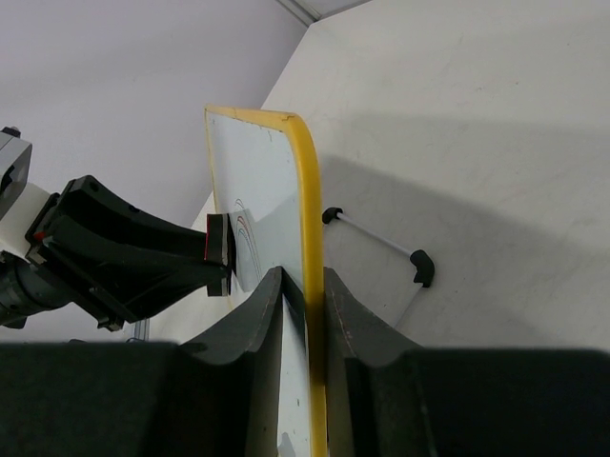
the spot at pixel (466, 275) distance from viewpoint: 8.4 in
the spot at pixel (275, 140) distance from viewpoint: 5.0 in
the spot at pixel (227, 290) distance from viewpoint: 12.0 in
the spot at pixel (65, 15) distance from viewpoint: 26.5 in
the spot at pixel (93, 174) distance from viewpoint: 30.7 in
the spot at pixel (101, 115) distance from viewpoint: 29.4 in
